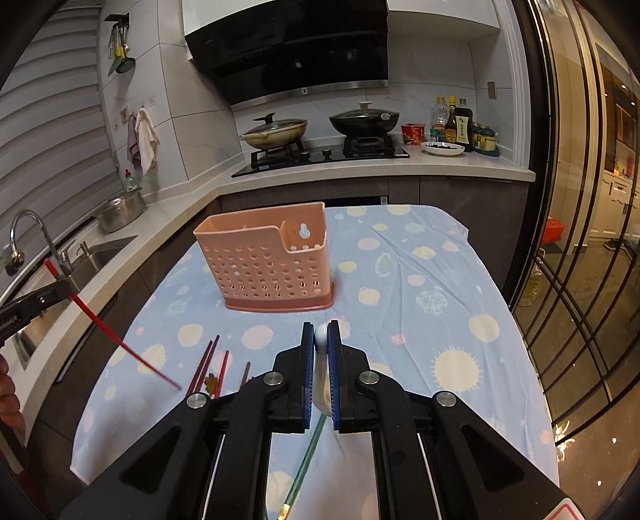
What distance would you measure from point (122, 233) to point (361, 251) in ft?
2.902

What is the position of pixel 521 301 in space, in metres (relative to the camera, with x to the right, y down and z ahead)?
(1.159, 0.190, 1.082)

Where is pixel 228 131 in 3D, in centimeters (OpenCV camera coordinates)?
(-53.9, -79.7, 120.6)

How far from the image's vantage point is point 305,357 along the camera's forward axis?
83mm

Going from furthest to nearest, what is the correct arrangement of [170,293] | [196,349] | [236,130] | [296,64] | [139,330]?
[236,130] → [296,64] → [170,293] → [139,330] → [196,349]

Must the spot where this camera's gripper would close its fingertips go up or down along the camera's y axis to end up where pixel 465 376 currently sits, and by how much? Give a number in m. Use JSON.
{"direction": "down", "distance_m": 0.093}

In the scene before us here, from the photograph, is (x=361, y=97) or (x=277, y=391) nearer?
(x=277, y=391)

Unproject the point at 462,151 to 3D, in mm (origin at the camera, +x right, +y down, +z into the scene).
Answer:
(587, -489, 827)

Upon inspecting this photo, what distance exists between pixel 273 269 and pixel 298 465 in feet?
0.809

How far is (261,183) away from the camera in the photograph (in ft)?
2.916

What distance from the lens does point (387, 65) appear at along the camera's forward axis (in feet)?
2.903

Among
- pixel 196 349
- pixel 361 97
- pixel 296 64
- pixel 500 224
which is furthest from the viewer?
pixel 361 97

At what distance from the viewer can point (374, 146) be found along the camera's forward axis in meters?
0.983

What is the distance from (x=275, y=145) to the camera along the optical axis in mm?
1022

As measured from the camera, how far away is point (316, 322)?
0.350m

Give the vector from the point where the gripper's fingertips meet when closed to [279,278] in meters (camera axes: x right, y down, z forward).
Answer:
(-0.059, -0.023, 0.213)

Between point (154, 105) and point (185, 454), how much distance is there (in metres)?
1.209

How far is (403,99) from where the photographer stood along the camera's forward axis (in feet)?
3.520

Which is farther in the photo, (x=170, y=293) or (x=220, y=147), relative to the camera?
(x=220, y=147)

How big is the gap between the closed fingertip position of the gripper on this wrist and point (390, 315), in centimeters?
23.4

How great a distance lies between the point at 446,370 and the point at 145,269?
0.739m

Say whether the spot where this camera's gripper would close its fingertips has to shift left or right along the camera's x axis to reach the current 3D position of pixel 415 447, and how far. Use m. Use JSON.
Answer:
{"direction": "right", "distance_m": 0.020}

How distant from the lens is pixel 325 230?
0.338m

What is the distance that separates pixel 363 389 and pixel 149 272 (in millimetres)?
738

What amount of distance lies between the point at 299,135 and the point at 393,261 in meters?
0.887

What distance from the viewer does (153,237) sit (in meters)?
0.598

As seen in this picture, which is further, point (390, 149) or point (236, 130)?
point (236, 130)
